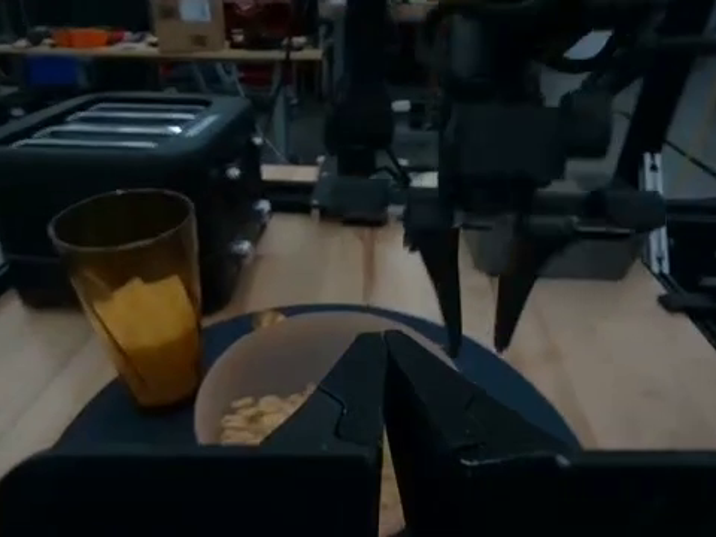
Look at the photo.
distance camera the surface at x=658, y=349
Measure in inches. Roughly 18.1 in.
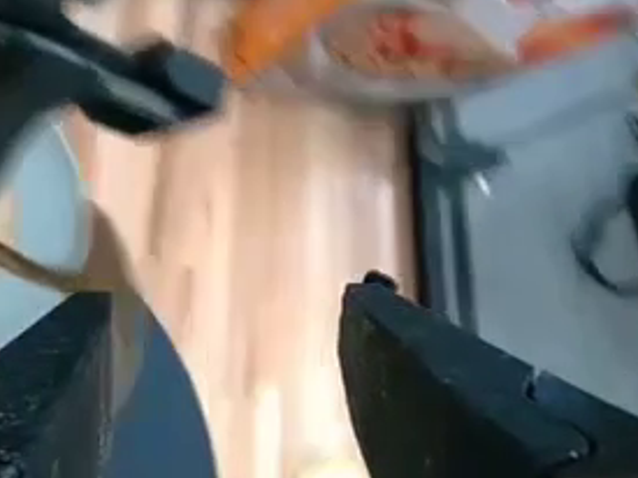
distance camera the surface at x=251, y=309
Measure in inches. Roughly 21.6 in.
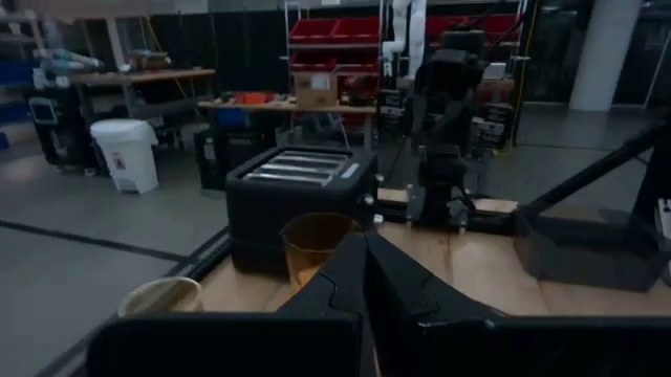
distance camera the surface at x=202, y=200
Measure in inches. Roughly 113.3 in.
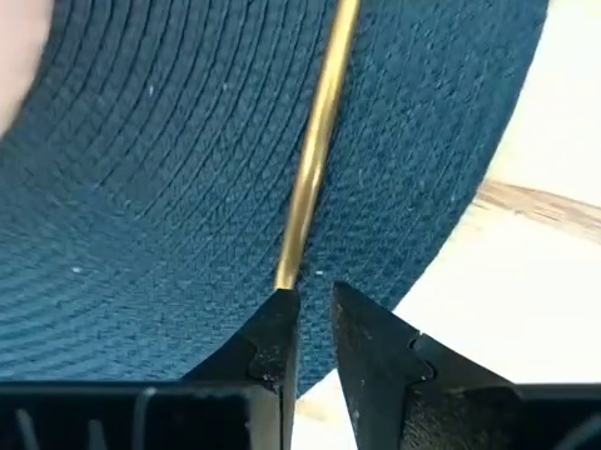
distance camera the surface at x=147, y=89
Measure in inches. Roughly 4.5 in.
